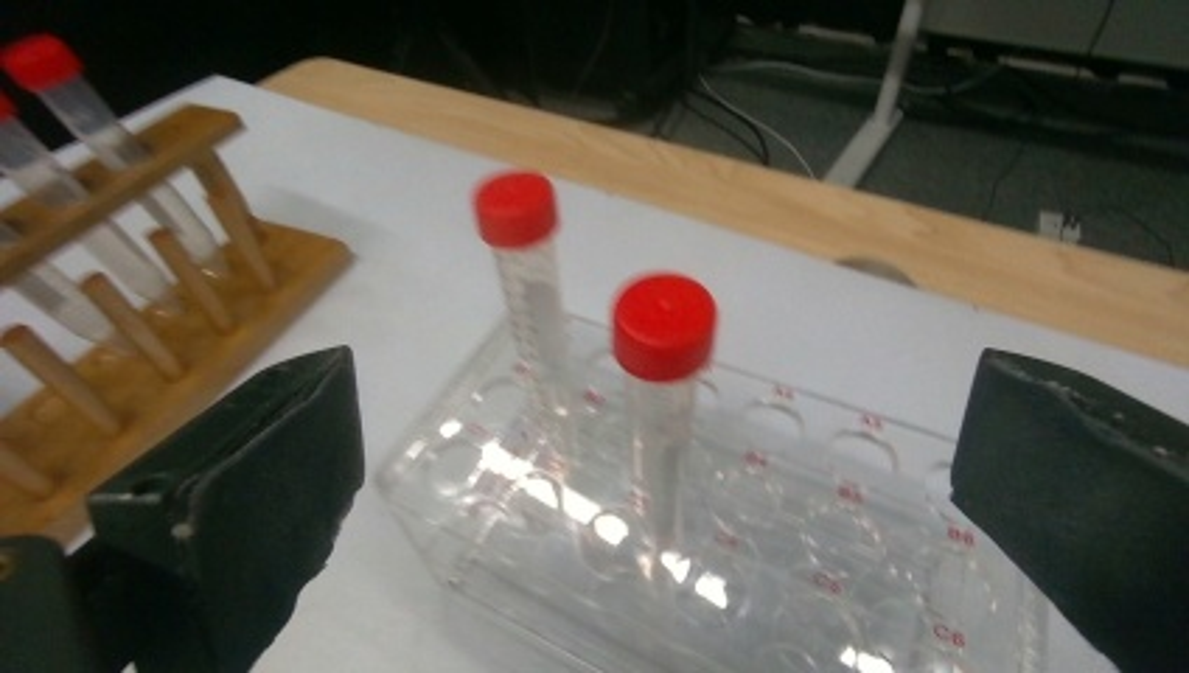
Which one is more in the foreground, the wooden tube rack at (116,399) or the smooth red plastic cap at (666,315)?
the smooth red plastic cap
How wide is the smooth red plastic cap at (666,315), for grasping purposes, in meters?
about 0.019m
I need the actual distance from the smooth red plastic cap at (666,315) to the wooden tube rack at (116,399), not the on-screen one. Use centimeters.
about 26.4cm
